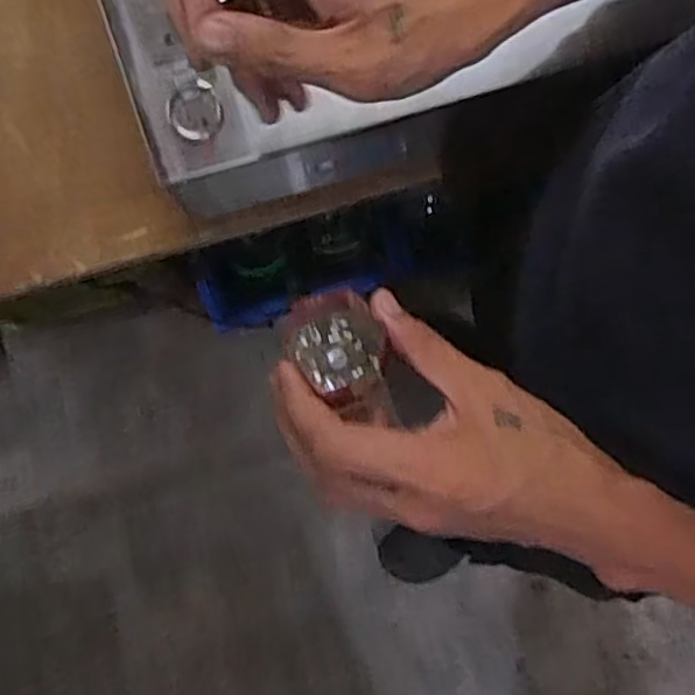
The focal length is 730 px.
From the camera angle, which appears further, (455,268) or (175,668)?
(175,668)

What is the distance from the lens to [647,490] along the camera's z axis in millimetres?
321

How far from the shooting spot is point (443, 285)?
1101 millimetres

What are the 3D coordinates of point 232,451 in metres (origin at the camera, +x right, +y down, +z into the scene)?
(-0.204, 0.185, 1.301)

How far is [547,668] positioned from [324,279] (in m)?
0.841

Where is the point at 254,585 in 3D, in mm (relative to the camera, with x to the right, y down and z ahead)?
(-171, 441, 1354)

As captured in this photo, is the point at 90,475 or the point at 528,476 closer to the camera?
the point at 528,476

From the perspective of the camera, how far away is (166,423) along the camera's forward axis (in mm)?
1297

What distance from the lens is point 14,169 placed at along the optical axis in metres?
0.596

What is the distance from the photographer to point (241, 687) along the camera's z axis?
1338 mm

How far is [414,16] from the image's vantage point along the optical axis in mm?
312

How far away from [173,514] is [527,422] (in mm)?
1075

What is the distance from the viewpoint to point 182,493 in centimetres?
129.5

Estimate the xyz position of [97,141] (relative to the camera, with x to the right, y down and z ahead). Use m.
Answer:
(-0.207, -0.170, 0.605)

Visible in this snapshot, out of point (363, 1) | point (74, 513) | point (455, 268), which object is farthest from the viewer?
point (74, 513)

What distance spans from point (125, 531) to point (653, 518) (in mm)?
1131

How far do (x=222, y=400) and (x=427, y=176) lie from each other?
0.787 metres

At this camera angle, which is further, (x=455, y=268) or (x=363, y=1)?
(x=455, y=268)

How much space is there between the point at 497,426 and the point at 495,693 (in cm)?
118.3

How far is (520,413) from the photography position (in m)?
0.327

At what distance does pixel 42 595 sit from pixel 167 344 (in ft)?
1.620

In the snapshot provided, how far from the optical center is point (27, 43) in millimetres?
601

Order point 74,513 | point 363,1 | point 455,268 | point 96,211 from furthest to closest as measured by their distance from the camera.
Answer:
1. point 74,513
2. point 455,268
3. point 96,211
4. point 363,1
